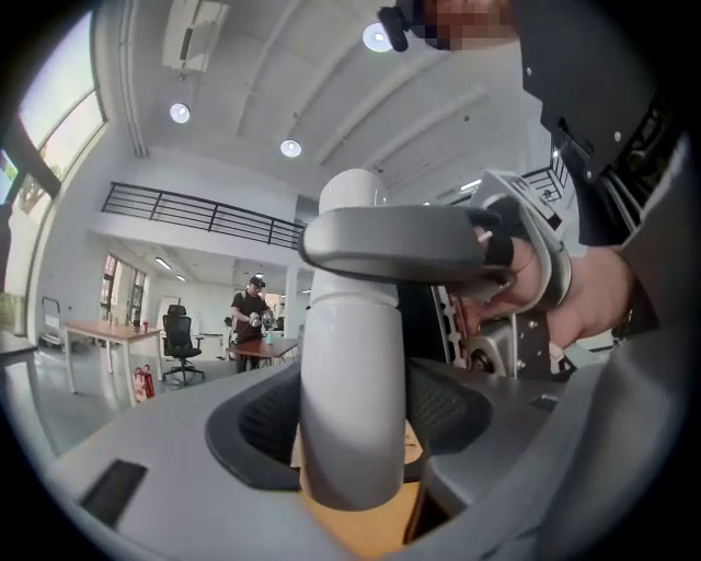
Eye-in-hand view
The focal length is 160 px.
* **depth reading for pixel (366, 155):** 20.9 feet
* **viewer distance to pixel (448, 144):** 17.1 feet
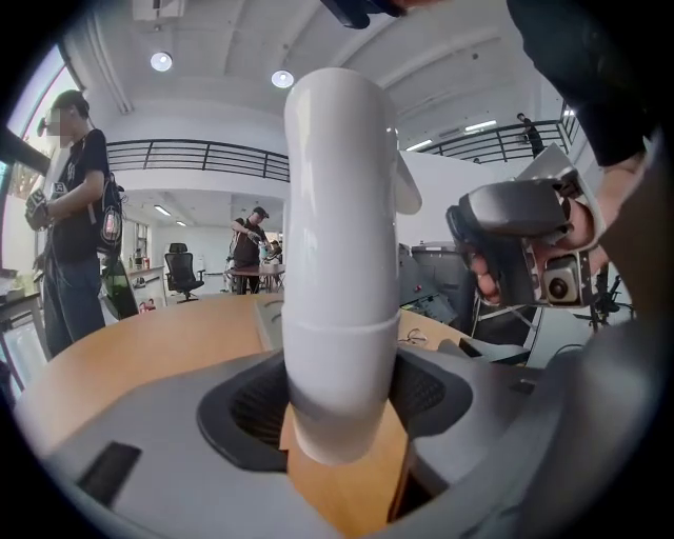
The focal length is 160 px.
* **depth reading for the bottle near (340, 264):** 0.4 feet
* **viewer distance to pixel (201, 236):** 26.4 feet
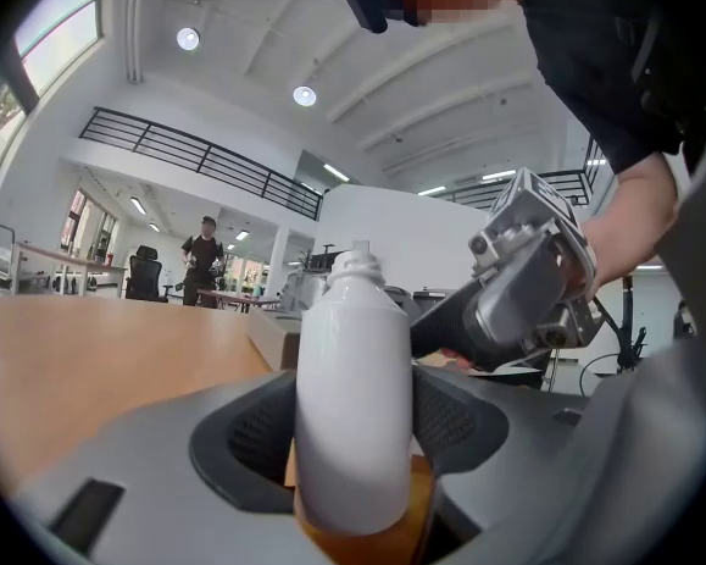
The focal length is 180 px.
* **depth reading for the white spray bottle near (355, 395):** 0.5 feet
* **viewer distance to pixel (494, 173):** 21.2 feet
